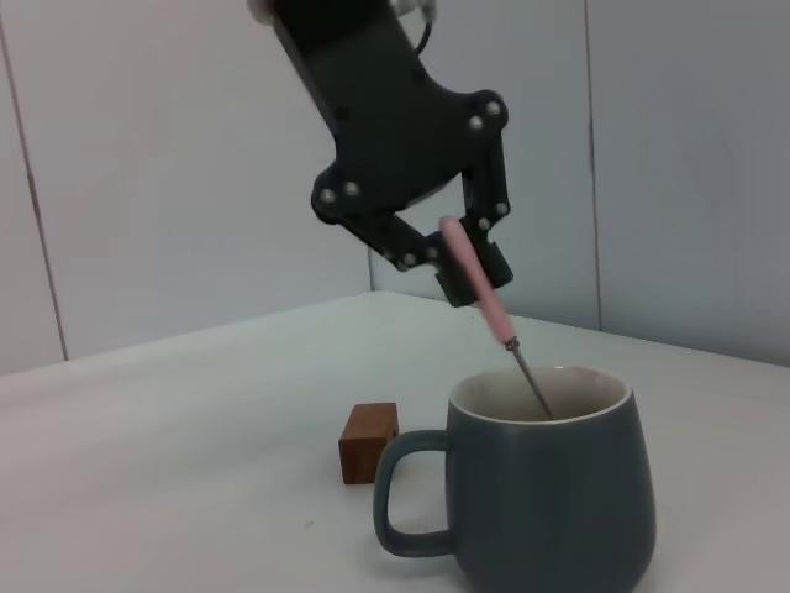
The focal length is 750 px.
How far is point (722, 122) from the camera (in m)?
0.618
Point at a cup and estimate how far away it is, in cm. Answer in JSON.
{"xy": [552, 507], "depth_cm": 30.2}
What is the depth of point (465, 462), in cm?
31.9
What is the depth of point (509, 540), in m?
0.310
